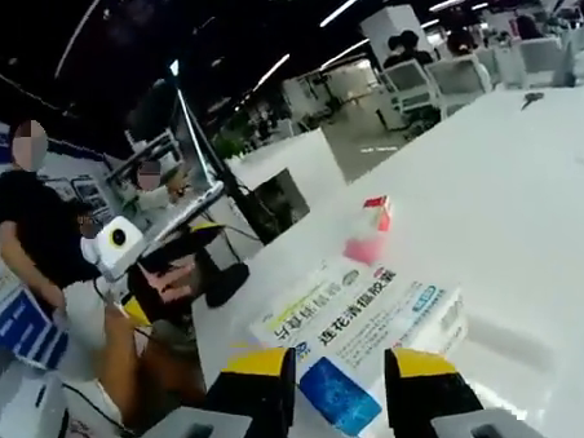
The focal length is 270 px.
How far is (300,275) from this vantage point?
33.2 cm

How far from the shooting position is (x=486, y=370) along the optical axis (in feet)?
0.422

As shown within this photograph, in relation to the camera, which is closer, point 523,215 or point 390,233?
point 523,215

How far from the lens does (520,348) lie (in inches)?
4.82

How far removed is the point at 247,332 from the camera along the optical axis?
0.988 ft

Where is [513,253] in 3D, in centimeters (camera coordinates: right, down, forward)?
(18.9, 2.9, 17.9)

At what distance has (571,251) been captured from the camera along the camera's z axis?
137 millimetres

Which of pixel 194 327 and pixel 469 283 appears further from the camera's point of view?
pixel 194 327

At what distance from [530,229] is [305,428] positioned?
0.266 m

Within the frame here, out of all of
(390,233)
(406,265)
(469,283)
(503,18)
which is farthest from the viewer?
(503,18)

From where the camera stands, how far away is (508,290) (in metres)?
0.161

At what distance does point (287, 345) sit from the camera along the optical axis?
17.6cm

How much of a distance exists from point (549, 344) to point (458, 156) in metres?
0.299

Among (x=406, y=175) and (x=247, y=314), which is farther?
(x=406, y=175)

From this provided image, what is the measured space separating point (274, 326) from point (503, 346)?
17.1 centimetres

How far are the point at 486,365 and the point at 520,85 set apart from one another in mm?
624

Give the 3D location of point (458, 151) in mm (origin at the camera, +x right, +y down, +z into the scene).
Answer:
(243, -104, 346)

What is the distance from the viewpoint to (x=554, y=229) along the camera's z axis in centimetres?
16.3

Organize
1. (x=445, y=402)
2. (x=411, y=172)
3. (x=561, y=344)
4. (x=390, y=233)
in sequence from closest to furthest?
(x=445, y=402)
(x=561, y=344)
(x=390, y=233)
(x=411, y=172)

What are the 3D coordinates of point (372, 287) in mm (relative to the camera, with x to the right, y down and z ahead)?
(54, 47, 176)

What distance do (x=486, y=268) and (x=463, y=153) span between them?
0.724ft

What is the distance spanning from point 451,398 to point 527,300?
6.08 inches

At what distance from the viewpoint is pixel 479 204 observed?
24.6 cm
